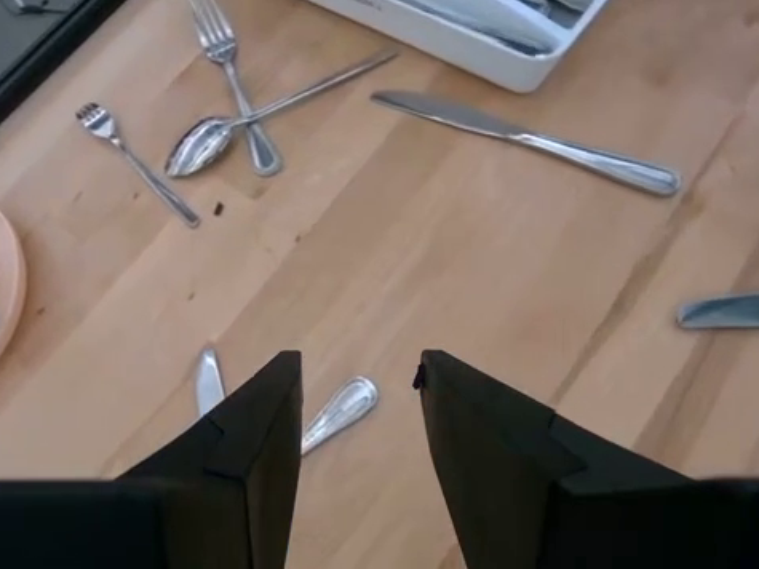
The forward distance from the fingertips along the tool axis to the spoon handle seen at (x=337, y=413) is 17.2 centimetres.
